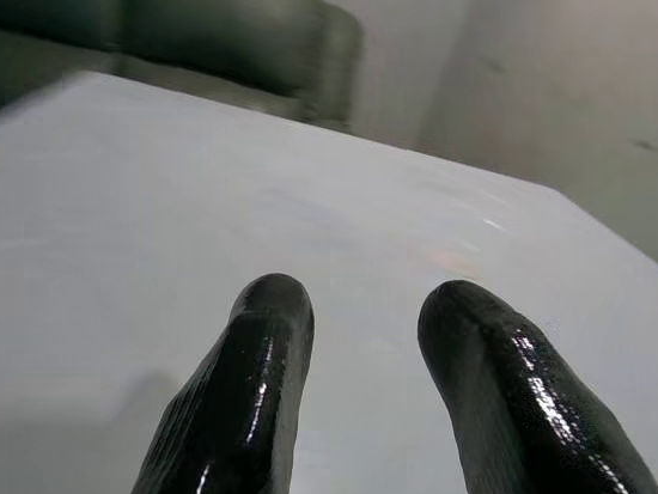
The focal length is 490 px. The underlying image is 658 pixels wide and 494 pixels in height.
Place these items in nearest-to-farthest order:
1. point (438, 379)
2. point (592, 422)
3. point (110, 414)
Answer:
point (592, 422) < point (438, 379) < point (110, 414)

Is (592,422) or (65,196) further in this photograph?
(65,196)

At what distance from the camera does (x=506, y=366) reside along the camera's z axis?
6.9 centimetres

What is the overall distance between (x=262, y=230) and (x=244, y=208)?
0.127 feet

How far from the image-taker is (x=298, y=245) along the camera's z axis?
14.67 inches

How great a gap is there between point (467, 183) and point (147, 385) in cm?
62.4

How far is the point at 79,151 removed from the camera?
421 millimetres

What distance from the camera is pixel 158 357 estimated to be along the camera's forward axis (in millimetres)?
228

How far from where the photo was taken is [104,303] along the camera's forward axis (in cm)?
25.2

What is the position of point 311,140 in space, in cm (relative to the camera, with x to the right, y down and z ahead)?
(-2.4, -16.2, 74.7)

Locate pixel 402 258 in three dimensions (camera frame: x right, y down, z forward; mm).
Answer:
(62, 10, 406)

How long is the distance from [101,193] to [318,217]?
176mm

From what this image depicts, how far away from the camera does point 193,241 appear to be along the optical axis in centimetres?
33.6

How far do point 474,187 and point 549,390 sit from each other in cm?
70.3

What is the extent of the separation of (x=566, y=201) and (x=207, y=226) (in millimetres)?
635

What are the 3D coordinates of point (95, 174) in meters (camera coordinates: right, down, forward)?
(-0.183, -0.058, 0.388)

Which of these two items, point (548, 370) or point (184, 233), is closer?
point (548, 370)

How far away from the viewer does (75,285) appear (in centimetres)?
25.9

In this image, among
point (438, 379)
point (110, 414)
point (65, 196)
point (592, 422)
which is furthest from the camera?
point (65, 196)

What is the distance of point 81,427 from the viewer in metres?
0.18

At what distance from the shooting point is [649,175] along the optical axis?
3.008 ft

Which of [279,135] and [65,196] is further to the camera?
[279,135]
